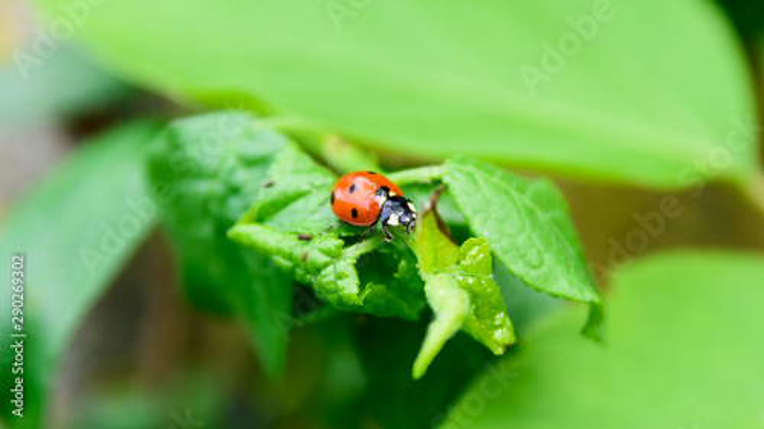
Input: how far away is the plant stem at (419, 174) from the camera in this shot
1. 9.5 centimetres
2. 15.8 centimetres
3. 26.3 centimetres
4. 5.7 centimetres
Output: 1.
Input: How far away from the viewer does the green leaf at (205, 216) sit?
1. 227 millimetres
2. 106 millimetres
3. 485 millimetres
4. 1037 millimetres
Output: 2.
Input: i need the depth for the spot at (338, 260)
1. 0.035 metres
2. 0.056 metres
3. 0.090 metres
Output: 3.
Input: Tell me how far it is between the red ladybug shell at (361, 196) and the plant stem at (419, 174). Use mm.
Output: 5 millimetres.
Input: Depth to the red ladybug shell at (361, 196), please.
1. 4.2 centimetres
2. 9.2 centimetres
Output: 2.
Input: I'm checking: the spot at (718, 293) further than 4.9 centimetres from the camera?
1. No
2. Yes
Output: 2.
